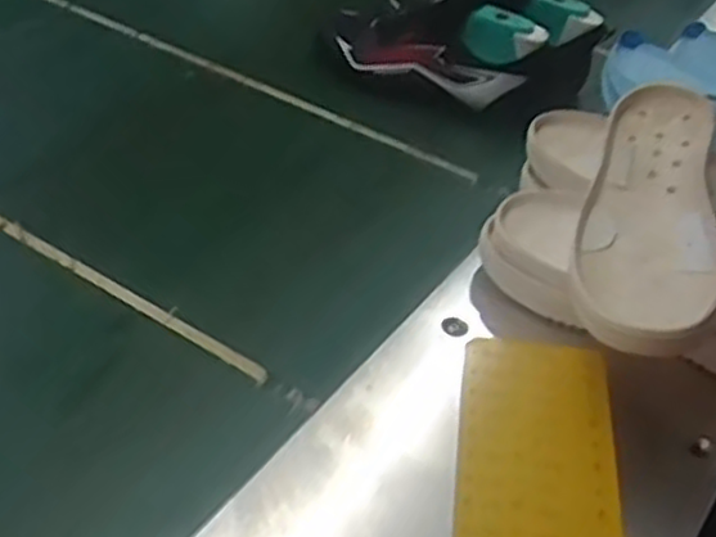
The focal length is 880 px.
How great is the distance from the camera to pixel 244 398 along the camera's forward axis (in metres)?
0.610

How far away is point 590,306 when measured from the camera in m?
0.543

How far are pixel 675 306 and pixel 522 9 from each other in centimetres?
39.8

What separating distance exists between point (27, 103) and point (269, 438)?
474 millimetres

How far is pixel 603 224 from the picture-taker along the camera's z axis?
0.604 m

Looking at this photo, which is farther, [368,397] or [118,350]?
[118,350]

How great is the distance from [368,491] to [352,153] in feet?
1.287

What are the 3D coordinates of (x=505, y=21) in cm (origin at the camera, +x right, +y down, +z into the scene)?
(13.8, -23.0, 83.6)

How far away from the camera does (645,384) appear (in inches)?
23.94

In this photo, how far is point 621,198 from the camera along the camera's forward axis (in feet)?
2.041

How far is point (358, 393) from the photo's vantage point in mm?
577

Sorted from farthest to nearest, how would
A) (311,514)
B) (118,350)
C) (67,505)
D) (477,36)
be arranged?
(477,36), (118,350), (67,505), (311,514)

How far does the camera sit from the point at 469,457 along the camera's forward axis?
535 mm

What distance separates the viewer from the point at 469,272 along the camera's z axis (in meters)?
0.674

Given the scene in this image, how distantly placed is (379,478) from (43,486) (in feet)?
0.755

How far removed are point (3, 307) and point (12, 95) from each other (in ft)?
0.983

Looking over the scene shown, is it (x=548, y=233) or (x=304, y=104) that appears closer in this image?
(x=548, y=233)

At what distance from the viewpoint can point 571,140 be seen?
72.5 cm

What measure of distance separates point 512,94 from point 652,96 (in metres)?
0.214

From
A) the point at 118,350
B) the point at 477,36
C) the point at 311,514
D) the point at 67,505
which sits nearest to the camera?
the point at 311,514

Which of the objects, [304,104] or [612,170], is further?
[304,104]

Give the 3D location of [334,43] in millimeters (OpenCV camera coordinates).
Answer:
(-23, -228, 911)

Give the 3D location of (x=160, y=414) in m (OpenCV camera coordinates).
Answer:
(-0.138, 0.102, 0.610)
